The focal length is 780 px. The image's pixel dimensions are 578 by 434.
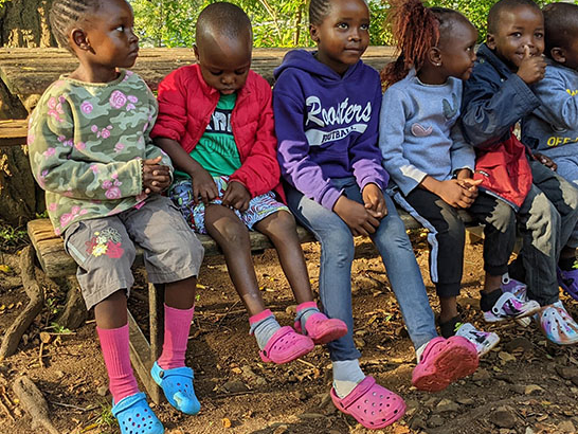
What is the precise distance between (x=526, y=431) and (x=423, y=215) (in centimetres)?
96

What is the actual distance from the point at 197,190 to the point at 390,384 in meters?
1.26

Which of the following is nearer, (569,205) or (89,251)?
(89,251)

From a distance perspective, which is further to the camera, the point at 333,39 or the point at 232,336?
the point at 232,336

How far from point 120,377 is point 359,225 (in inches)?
42.9

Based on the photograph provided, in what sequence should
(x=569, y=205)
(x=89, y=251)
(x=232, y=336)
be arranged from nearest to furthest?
(x=89, y=251), (x=569, y=205), (x=232, y=336)

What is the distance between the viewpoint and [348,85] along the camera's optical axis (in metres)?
3.46

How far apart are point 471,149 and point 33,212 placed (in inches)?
115

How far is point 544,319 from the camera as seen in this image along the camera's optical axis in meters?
3.49

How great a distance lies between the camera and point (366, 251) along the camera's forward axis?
3478 mm

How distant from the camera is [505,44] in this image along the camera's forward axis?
346cm

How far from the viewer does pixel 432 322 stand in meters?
3.07

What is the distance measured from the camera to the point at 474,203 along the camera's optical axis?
341cm

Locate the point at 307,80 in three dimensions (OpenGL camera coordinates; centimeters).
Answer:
(8, 59, -338)

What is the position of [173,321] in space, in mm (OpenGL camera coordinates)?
(-459, -412, -3135)

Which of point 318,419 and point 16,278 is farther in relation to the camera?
point 16,278

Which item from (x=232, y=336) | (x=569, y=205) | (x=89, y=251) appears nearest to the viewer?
(x=89, y=251)

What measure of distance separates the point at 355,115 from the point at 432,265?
2.43 feet

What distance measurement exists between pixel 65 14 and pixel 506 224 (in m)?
2.03

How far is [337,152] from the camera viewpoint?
134 inches

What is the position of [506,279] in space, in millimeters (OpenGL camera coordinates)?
(1023, -295, -3653)

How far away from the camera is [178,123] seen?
10.8ft

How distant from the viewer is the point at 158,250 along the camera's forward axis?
9.85 ft
